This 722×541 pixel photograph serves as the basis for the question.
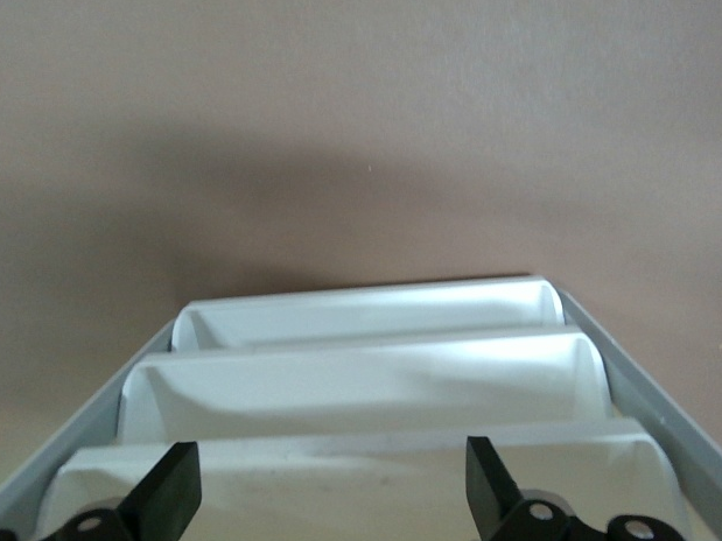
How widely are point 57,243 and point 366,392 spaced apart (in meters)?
0.247

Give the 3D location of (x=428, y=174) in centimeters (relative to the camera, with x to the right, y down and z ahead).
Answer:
(4.4, -6.2, 29.3)

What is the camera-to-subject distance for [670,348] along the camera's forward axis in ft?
1.084

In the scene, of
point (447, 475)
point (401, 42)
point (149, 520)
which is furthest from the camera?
point (401, 42)

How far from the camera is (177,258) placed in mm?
322

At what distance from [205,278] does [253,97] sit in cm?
13.0

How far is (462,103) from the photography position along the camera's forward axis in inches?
10.91

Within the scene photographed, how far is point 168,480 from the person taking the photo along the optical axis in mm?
126

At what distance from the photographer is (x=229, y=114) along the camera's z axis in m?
0.286

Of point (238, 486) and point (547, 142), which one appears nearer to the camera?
point (238, 486)

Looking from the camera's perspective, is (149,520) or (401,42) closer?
(149,520)

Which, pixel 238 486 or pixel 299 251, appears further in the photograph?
pixel 299 251

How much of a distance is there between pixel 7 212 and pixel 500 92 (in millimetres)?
341

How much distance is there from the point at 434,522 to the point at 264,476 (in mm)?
75

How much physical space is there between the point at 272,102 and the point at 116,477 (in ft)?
0.720

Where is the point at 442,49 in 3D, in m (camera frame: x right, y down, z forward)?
(0.048, -0.130, 0.267)

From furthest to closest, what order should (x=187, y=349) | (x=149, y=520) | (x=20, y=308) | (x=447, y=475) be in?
(x=20, y=308)
(x=187, y=349)
(x=447, y=475)
(x=149, y=520)

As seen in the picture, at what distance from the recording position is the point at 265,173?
298 millimetres

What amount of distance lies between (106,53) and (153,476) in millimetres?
261

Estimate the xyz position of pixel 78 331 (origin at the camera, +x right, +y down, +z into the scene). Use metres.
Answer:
(-0.218, 0.047, 0.347)

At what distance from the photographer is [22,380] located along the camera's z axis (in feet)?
1.200

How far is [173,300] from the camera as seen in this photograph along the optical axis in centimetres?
33.4

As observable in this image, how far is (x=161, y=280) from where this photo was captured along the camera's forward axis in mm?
328
